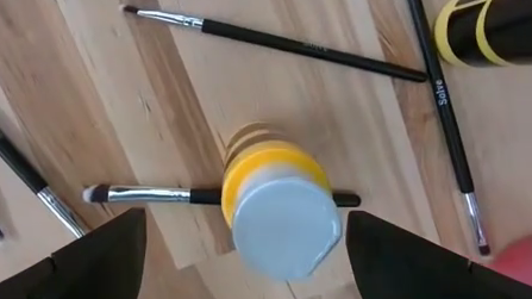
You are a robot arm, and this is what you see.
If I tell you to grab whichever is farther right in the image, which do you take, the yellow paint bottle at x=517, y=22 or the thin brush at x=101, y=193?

The yellow paint bottle

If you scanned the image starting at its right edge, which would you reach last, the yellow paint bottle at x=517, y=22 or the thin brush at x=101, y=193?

The thin brush

